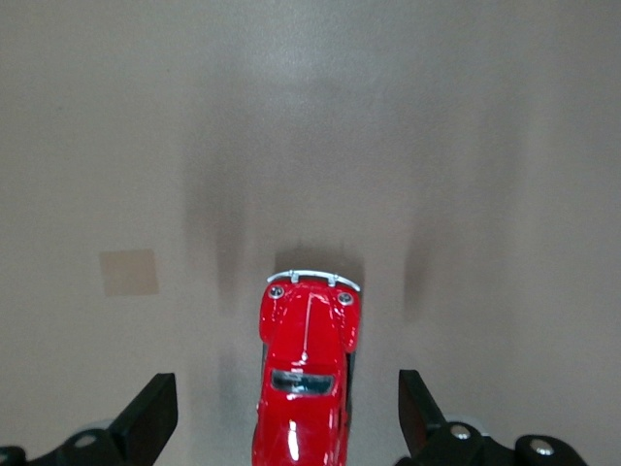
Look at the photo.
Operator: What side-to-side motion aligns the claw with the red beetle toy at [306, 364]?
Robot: 7 mm right
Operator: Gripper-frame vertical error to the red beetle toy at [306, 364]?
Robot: 11 mm up
